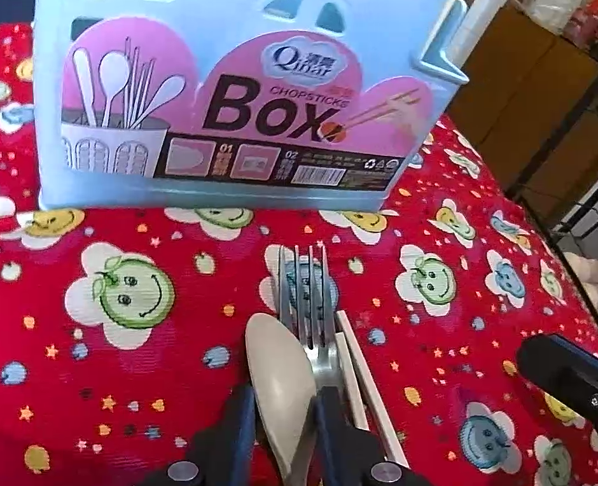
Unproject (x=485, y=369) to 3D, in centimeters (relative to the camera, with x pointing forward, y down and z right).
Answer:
(17.7, 6.1, 9.5)

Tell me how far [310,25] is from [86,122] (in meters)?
0.088

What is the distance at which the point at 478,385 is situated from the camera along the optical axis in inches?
6.65

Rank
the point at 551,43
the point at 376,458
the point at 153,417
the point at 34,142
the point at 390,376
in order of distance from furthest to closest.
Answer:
1. the point at 551,43
2. the point at 34,142
3. the point at 390,376
4. the point at 153,417
5. the point at 376,458

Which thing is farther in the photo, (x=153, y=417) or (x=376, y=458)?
(x=153, y=417)

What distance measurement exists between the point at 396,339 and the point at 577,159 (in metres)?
0.756

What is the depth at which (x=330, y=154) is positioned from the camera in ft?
0.580

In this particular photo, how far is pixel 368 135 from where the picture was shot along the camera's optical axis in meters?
0.176

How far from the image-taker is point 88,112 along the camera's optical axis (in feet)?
0.410

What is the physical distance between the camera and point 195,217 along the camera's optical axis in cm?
16.0

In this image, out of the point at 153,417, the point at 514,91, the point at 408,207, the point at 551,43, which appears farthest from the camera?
the point at 514,91

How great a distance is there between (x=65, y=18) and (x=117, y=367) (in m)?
0.120

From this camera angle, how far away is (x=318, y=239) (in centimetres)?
18.2

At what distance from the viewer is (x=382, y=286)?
0.187 metres

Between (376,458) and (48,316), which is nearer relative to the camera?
(376,458)

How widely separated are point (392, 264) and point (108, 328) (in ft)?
0.444

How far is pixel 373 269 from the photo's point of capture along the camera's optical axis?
0.189 metres

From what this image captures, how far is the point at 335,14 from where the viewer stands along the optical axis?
124 millimetres

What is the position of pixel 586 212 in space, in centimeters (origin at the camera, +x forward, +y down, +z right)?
(54.6, -7.0, 49.3)

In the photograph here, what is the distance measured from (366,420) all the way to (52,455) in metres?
0.113

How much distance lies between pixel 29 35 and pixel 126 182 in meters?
0.250

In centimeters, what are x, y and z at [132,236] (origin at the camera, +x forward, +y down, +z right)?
(14.2, -0.4, -6.4)

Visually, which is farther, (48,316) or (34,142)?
(34,142)
